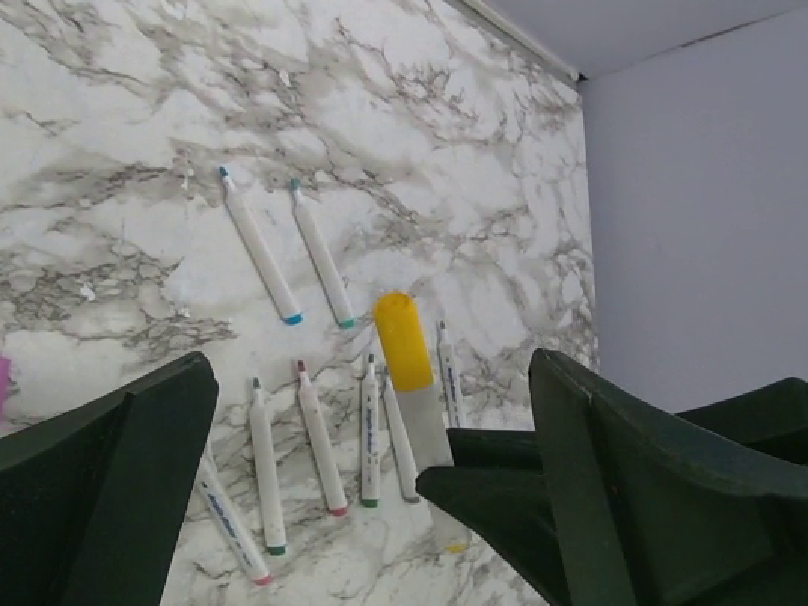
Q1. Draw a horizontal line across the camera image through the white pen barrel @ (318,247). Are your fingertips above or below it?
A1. In the camera image, the fingertips are below the white pen barrel @ (318,247).

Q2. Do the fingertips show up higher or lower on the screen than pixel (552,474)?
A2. In the frame, the fingertips appear higher than pixel (552,474).

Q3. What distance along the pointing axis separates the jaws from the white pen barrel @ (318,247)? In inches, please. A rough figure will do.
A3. The white pen barrel @ (318,247): 8 inches.

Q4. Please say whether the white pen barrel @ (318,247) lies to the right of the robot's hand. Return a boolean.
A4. false

